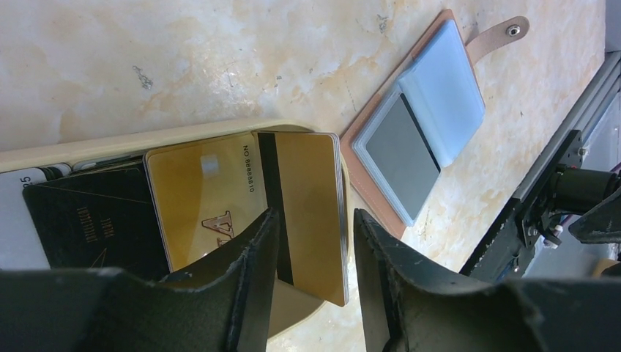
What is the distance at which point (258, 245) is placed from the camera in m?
0.099

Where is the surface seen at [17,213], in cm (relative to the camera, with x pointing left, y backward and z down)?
(11.0, -11.6, 1.4)

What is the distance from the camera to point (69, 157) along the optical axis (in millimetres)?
113

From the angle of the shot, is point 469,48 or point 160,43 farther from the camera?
point 469,48

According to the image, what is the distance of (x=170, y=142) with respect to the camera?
0.127 metres

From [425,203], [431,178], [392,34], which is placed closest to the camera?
[392,34]

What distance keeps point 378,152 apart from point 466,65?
4.69 inches

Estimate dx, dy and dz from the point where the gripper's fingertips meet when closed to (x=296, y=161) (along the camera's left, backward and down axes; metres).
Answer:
(0.008, 0.006, -0.026)

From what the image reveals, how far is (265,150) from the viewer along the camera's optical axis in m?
0.154

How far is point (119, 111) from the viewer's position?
133mm

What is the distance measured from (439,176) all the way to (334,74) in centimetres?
14.9

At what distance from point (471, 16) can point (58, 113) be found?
0.302m

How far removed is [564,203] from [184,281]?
50.1cm

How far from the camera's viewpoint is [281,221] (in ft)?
0.524

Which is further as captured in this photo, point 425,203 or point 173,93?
point 425,203

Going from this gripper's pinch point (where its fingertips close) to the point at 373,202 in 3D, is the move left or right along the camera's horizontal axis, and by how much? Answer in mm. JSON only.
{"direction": "right", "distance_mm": 42}

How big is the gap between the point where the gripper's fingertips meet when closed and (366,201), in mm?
88

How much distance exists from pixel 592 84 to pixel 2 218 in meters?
0.712

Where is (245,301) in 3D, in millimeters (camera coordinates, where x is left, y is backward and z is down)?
(17, -76, 30)

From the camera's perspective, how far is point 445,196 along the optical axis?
0.975ft

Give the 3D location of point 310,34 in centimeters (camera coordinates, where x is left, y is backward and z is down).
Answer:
(0.3, -18.2, -8.1)

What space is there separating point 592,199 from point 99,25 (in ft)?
1.688

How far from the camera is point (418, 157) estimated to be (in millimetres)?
243

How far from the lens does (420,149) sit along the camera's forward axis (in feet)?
0.800

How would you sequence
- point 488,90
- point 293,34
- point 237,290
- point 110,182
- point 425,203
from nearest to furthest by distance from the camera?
point 237,290, point 110,182, point 293,34, point 425,203, point 488,90

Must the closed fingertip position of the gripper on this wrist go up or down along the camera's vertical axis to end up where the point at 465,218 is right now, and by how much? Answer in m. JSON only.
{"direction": "down", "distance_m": 0.025}

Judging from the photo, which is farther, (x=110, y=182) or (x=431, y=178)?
(x=431, y=178)
